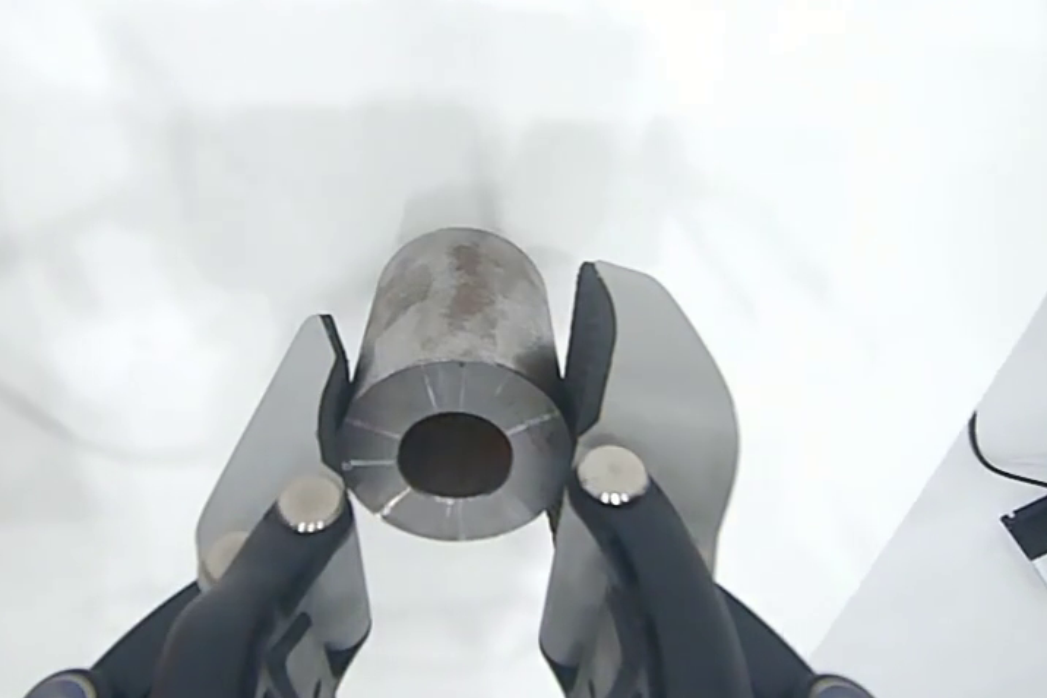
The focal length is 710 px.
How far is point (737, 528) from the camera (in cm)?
20.6
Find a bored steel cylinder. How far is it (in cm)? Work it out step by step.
Pixel: (454, 438)
Edges: (354, 384), (559, 384)
Size in the image = 559 - 354 = 205 px
Actual size ≈ 3.1 cm
Depth = focal length * actual size / size in the image = 710 * 3.1 / 205 = 10.7 cm
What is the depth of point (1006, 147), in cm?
13.9
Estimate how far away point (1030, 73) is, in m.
0.13
